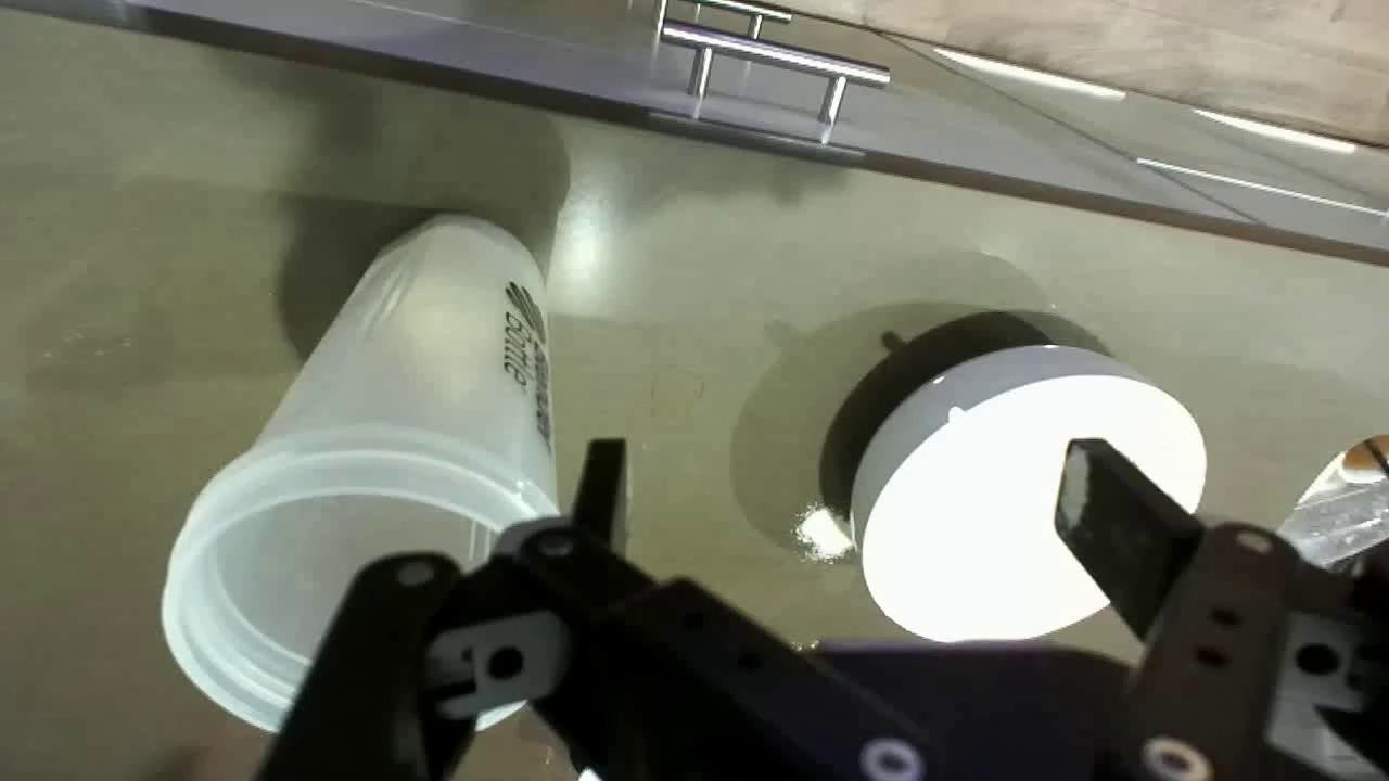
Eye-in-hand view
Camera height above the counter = 32 cm
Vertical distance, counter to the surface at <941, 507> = 5 cm
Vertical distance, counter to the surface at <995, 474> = 5 cm
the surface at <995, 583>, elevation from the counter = 5 cm
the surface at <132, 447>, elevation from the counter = 0 cm
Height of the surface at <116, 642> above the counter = 0 cm
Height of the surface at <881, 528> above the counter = 6 cm
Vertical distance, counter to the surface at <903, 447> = 6 cm
